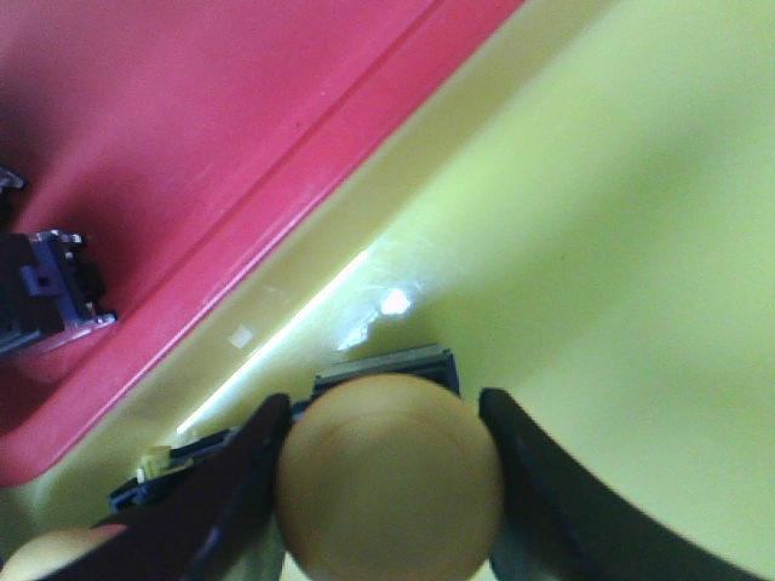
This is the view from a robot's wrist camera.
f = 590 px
Q: If the red tray seen at (176, 132) were pushed a little toward the left edge of the frame, would it get farther from the centre?
A: yes
Q: Assuming x increases rightward, does the yellow tray seen at (563, 224) have a smaller x-coordinate than the image's centre pixel?
A: no
Q: For someone facing the lens head-on, which arm, left or right, would have to reach across their body to touch the yellow tray seen at (563, 224)?
A: right
